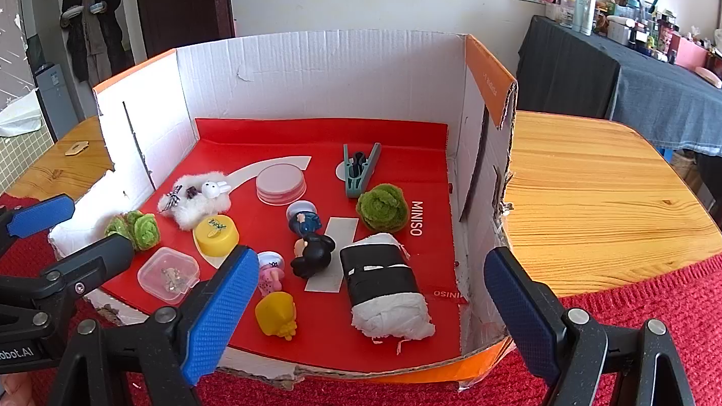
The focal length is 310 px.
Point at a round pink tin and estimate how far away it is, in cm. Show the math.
Pixel: (281, 183)
Endpoints: (256, 188), (305, 181)
Apparent span = √((305 − 256)² + (188 − 181)²) = 49 px
Actual span ≈ 3.8 cm
Distance from the camera = focal length × actual span / apparent span = 310 × 3.8 / 49 = 24.0 cm
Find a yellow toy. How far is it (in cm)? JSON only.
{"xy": [277, 314], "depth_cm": 12.9}
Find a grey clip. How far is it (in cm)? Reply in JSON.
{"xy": [359, 168], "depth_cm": 24.7}
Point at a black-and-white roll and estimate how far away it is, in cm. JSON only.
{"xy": [386, 282], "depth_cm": 13.8}
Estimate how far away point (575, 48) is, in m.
0.710
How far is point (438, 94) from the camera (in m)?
0.250
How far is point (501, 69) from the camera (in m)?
0.129
